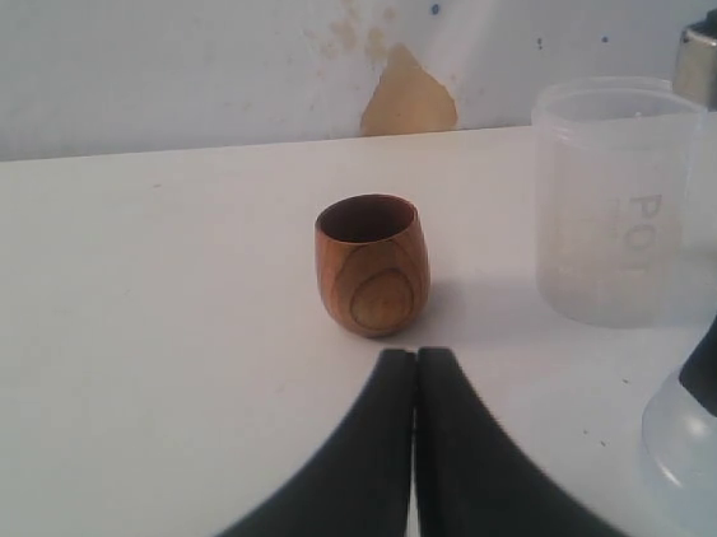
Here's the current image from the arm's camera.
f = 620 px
Prompt: Taking x to grow rightward, would the offset dx = x_object - x_centre for the frosted translucent plastic cup @ (x=618, y=200) be negative or positive?
Response: positive

Prompt: Swiping on a touchscreen showing this image from the wooden cup @ (x=371, y=264) straight over to the frosted translucent plastic cup @ (x=618, y=200), would the swipe go right or left?
Response: right

